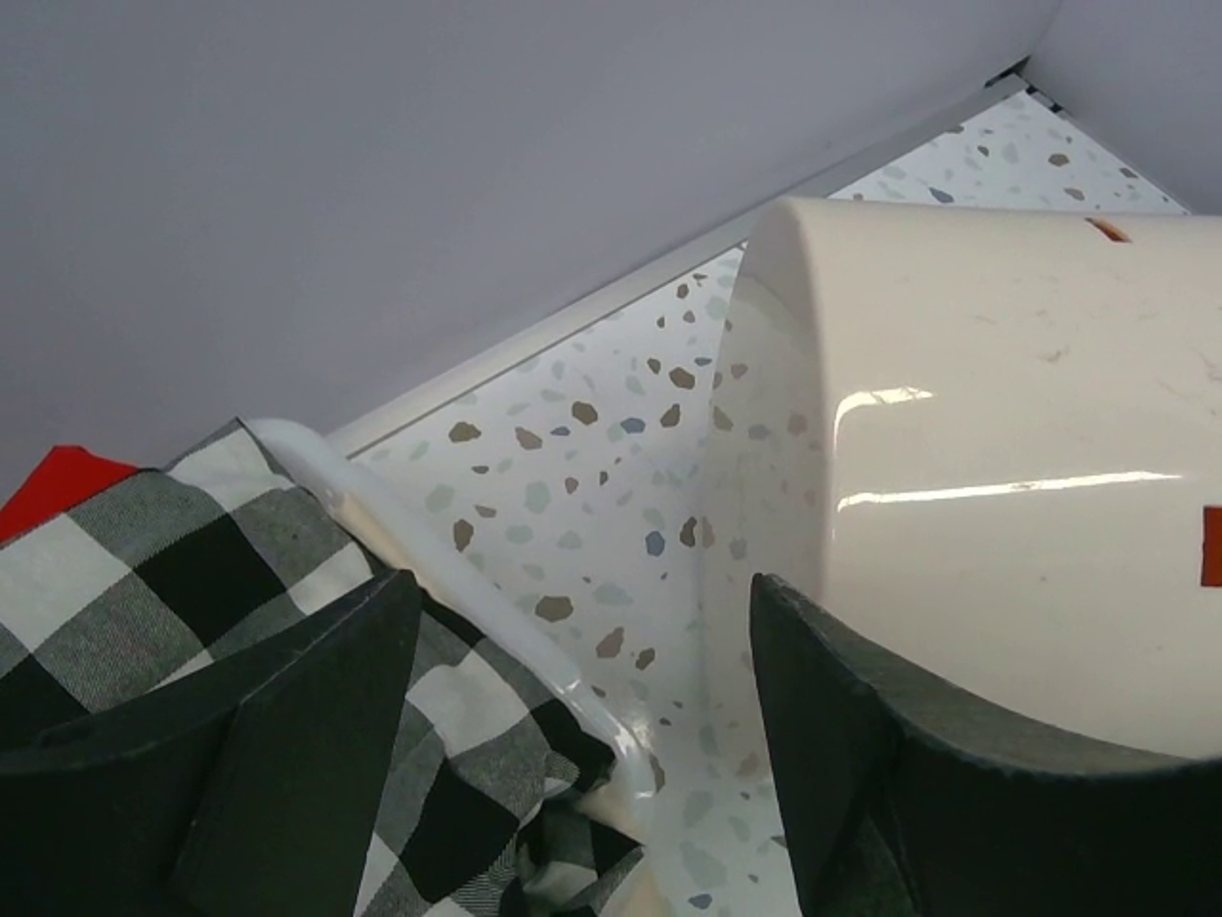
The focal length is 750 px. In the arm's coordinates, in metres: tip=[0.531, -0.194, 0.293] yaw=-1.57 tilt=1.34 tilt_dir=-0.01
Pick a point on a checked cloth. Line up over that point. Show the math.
Checked cloth: at (172, 575)
Where the gripper would land: (584, 725)
Error right in the image ≈ -0.158 m
Error up in the image ≈ 0.048 m
Image right, in the arm's axes = (cos(yaw), sin(yaw)) = (cos(-1.57), sin(-1.57)) = (0.001, -1.000)
Image up, in the arm's axes = (-sin(yaw), cos(yaw)) = (1.000, 0.001)
Move = error right * image right + error up * image up = -0.158 * (0.001, -1.000) + 0.048 * (1.000, 0.001) = (0.048, 0.158) m
New position = tip + move = (0.531, -0.194) + (0.048, 0.158) = (0.579, -0.036) m
Distance to move = sqrt(0.048^2 + 0.158^2) = 0.165 m
Lined up to begin with (within 0.02 m)? 0.165 >= 0.02, so no
